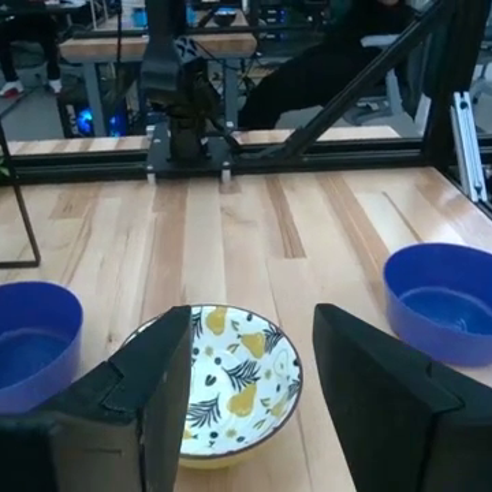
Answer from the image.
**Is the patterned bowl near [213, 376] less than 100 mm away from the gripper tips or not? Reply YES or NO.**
NO

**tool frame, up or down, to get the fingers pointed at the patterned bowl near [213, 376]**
down

